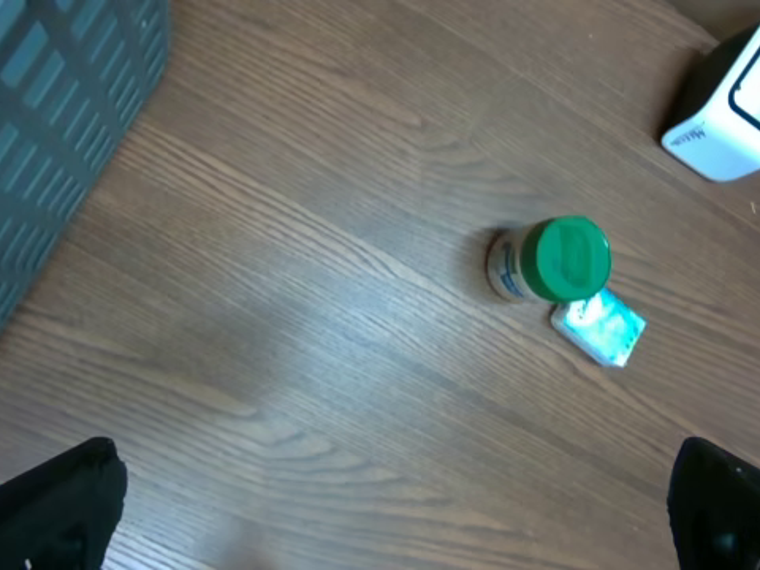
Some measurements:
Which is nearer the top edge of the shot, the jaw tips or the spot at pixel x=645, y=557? The jaw tips
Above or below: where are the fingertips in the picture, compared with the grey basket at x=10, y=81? Below
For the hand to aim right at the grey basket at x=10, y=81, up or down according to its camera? Up
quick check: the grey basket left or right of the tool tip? Left
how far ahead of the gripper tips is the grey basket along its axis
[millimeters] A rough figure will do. About 133 millimeters
